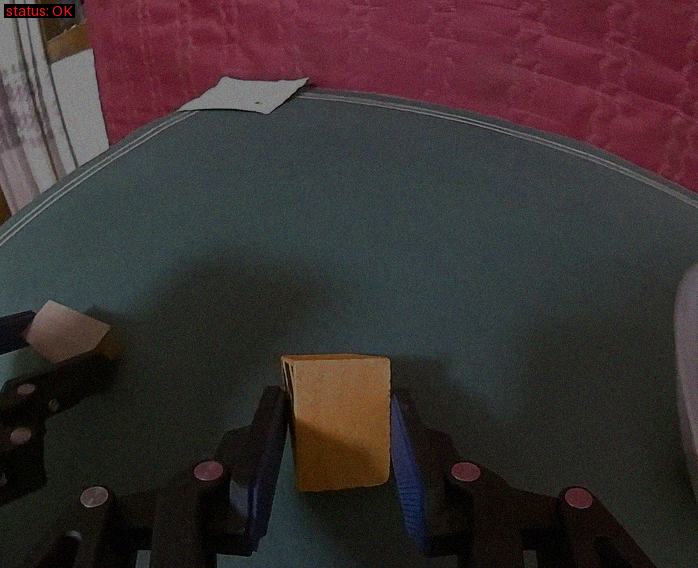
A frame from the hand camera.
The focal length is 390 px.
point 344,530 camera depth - 10.9 cm
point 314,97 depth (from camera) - 41.8 cm
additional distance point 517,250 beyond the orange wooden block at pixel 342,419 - 10.3 cm
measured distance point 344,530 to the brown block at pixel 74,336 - 14.1 cm
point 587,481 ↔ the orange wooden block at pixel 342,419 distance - 10.2 cm
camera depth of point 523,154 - 30.9 cm
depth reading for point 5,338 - 13.5 cm
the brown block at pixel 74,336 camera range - 14.2 cm
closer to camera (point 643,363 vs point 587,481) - point 587,481
